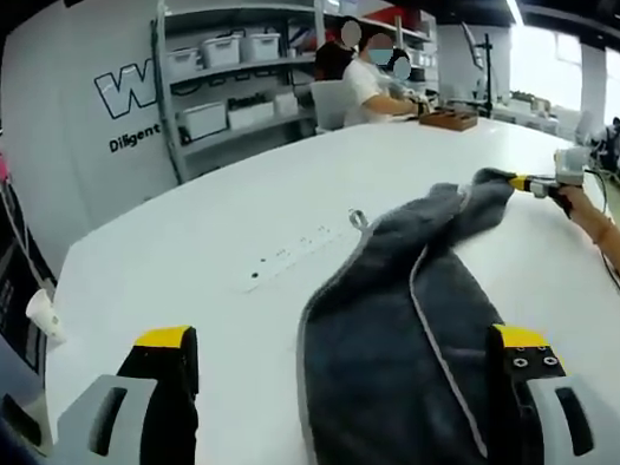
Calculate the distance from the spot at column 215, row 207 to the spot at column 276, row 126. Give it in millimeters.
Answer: 2353 mm
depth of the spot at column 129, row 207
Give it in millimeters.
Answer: 1959 mm
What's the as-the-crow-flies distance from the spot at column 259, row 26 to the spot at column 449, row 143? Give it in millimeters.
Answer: 2512 mm
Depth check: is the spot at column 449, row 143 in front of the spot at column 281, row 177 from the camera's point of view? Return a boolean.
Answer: false
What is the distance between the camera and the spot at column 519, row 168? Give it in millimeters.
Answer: 569 mm
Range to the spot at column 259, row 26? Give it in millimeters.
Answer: 2010 mm
